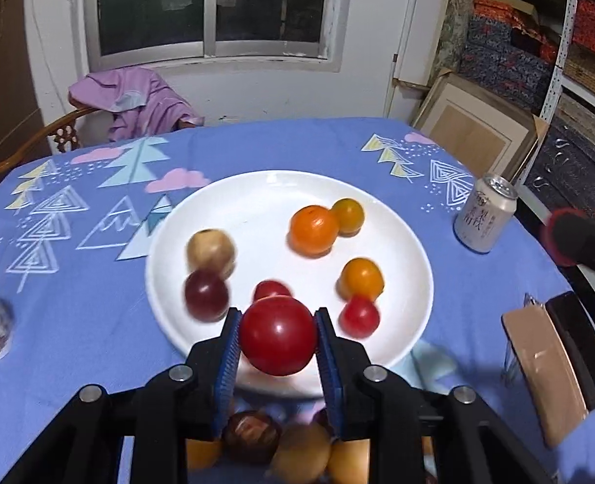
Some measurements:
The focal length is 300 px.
Give the depth of the spot at (101, 359) relative to the camera. (in cm)
The depth is 19.4 centimetres.
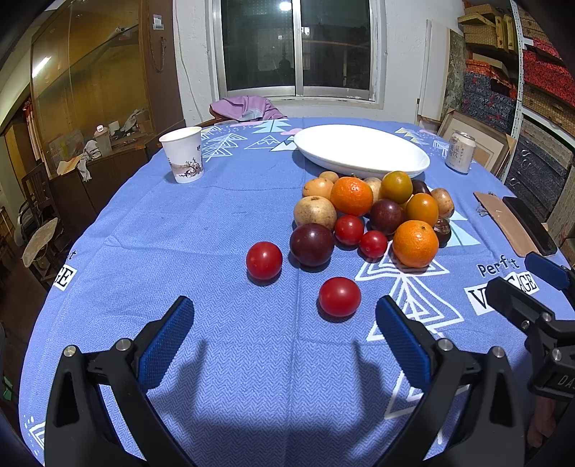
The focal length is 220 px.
Give the depth of the spot at (252, 185) relative to the camera. (in cm)
The depth is 31.5 centimetres.
